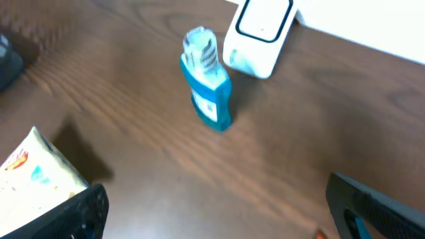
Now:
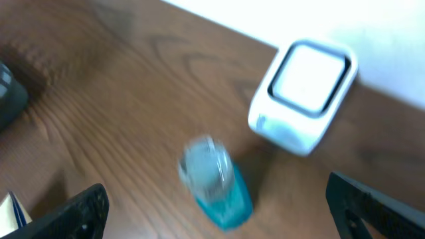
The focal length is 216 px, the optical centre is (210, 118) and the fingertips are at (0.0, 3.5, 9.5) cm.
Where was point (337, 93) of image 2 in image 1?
[285, 24]
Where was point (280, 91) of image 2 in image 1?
[244, 28]
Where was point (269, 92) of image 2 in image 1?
[236, 29]
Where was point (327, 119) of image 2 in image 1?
[280, 44]
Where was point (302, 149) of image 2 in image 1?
[264, 71]
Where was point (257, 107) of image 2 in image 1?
[229, 44]
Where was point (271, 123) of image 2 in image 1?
[241, 55]
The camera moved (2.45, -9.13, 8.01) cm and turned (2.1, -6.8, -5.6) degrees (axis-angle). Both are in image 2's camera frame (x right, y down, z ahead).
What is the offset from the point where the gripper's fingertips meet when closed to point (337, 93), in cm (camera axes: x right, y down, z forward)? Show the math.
Same point in image 1: (285, 24)
Lens distortion: small
With the camera's turn undone = (285, 24) rotated by (-2.1, 6.8, 5.6) degrees = (323, 38)
Parallax in y = 38 − 93 = -55 px
Pixels from centre = 38 − 118 = -80 px
Depth = (focal length × move down − pixels from centre × move ahead) / parallax = (216 × (-9.13) − (-80) × 8.01) / (-55) = (-1972.08 − (-640.8)) / (-55) = -1331.28 / (-55) = 24.2 cm
Right of the camera ≈ 14.4 cm
Down from the camera ≈ -2.9 cm
From the fingertips = (right, down, depth) − fingertips = (14.4, -2.9, 24.2) − (0.0, 3.5, 9.5) = (14.4, -6.4, 14.7) cm
If I closed now, would that point be between the fingertips? no
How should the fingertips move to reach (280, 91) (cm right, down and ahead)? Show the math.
Same point in image 1: (244, 28)
Lens distortion: small
With the camera's turn undone = (244, 28) rotated by (-2.1, 6.8, 5.6) degrees = (279, 40)
Parallax in y = 40 − 91 = -51 px
Pixels from centre = 40 − 118 = -78 px
Depth = (focal length × move down − pixels from centre × move ahead) / parallax = (216 × (-9.13) − (-78) × 8.01) / (-51) = (-1972.08 − (-624.78)) / (-51) = -1347.3 / (-51) = 26.4 cm
Right of the camera = (x − centre x) × depth / focal length = (280 − 210) × 26.4 / 216 = 8.6 cm
Down from the camera = (y − centre y) × depth / focal length = (91 − 118) × 26.4 / 216 = -3.3 cm
From the fingertips = (right, down, depth) − fingertips = (8.6, -3.3, 26.4) − (0.0, 3.5, 9.5) = (8.6, -6.8, 16.9) cm
If I closed now, would that point be between the fingertips? no
